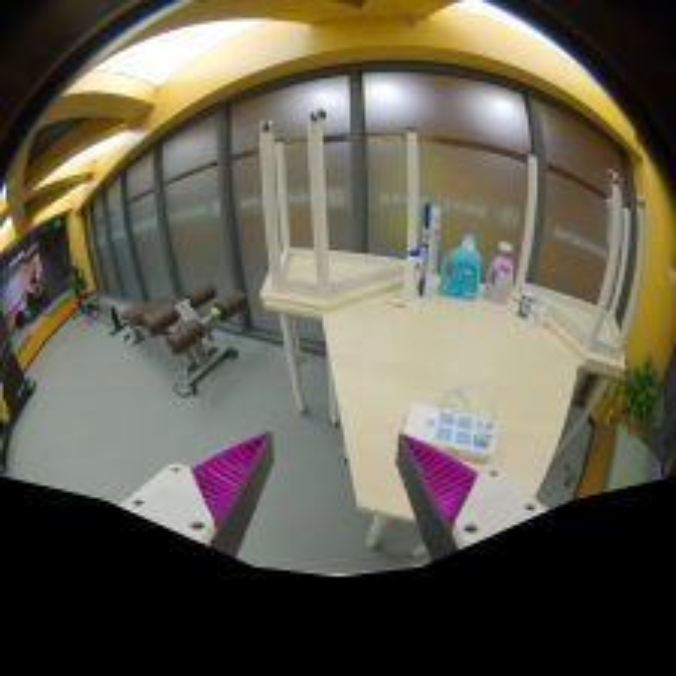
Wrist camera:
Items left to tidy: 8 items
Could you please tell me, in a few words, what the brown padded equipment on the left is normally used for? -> Exercising or working out
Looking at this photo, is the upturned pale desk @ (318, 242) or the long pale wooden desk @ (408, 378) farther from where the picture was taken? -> The upturned pale desk
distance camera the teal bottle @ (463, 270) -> 99.6 centimetres
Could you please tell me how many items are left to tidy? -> There are 8 items left to tidy.
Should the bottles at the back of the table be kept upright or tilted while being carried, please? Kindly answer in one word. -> Upright
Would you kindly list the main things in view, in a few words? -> Tables, bottles, exercise bench, plant, gripper fingers
